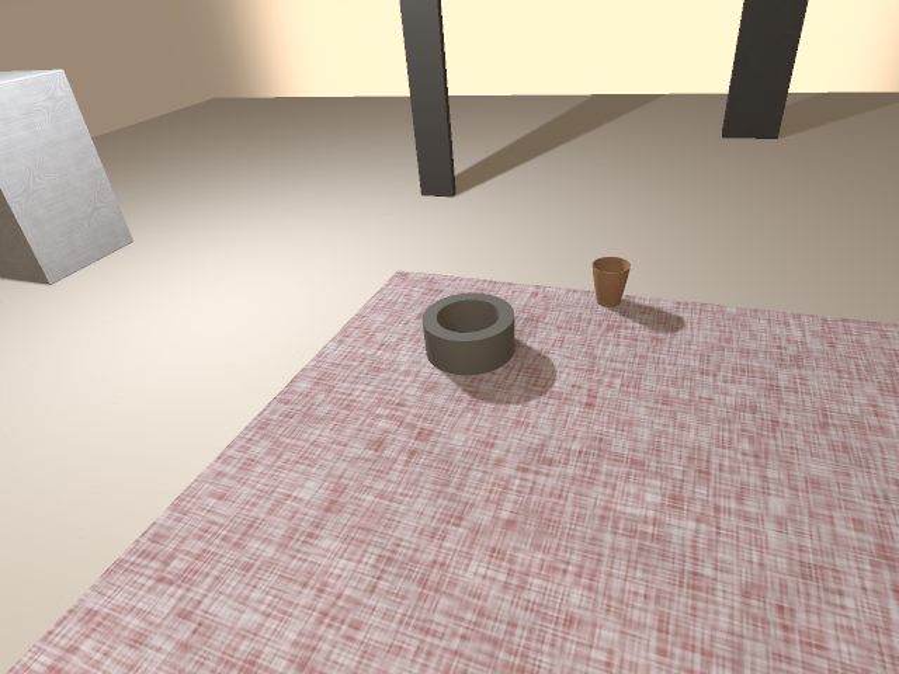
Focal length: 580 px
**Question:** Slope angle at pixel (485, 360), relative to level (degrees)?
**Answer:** Approx. 90 deg.

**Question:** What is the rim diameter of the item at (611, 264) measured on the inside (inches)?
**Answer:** Approx. 1.8 inches.

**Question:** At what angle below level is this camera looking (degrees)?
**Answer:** Approx. 33 deg.

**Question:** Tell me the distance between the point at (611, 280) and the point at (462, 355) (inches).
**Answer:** Approx. 9.1 inches.

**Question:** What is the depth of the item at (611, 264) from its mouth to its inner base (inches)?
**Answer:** Approx. 2.0 inches.

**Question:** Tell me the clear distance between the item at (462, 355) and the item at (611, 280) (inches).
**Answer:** Approx. 5.2 inches.

